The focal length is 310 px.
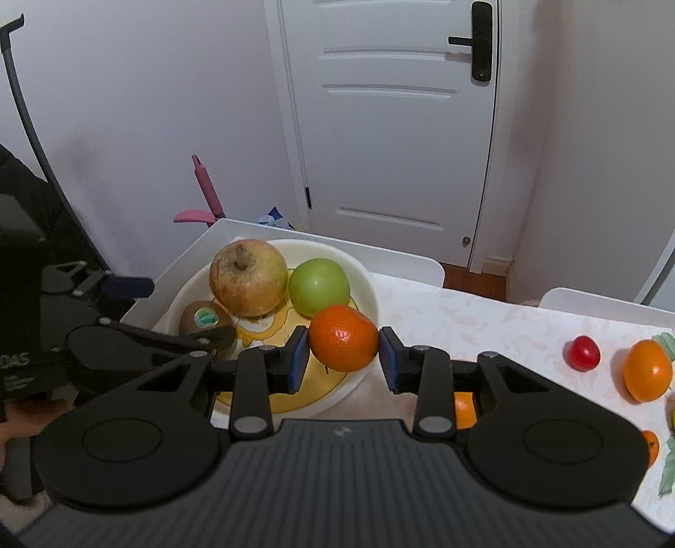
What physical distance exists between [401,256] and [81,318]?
0.266m

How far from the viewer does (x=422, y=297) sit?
11.64 inches

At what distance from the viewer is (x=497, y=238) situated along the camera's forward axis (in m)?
1.184

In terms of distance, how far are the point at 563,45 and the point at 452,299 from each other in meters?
0.867

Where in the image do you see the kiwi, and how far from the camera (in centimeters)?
[203,317], 24.6 centimeters

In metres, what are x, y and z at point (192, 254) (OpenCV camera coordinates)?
(-0.170, -0.007, 0.329)

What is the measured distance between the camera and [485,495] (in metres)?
0.036

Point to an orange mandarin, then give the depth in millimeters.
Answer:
(344, 337), 128 millimeters

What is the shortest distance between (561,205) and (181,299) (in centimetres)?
84.5

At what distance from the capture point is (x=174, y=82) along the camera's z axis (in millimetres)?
664

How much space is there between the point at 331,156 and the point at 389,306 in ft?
3.457

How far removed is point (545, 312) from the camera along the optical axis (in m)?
0.260

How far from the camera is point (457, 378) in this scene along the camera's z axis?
3.47 inches

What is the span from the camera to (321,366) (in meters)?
0.247

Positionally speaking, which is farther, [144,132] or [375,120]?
[375,120]

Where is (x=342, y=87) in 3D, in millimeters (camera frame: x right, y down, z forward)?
(4, -626, 1018)

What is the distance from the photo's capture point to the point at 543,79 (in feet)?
2.333

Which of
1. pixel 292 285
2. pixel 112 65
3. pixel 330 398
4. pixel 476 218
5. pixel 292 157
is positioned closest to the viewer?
pixel 330 398

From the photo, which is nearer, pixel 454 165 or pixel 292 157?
pixel 454 165

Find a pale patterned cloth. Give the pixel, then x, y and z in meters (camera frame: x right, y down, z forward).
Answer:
(485, 321), at (0.135, 0.056, 0.268)

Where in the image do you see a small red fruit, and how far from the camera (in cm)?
(583,353), 20.6 cm
